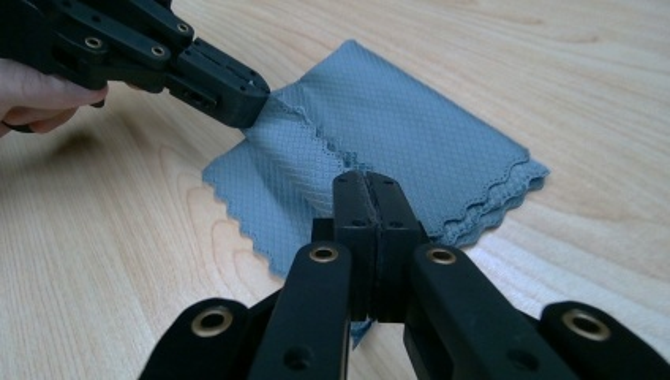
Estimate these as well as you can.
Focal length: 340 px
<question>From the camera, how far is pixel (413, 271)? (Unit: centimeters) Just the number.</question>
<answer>6.9</answer>
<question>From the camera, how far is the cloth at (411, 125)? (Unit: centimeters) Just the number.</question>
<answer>17.0</answer>
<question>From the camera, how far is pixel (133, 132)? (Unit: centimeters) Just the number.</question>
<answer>22.4</answer>
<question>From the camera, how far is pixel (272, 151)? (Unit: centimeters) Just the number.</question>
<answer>17.1</answer>
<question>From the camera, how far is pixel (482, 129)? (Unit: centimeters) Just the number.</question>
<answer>16.4</answer>
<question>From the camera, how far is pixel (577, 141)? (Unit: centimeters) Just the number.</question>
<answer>15.8</answer>
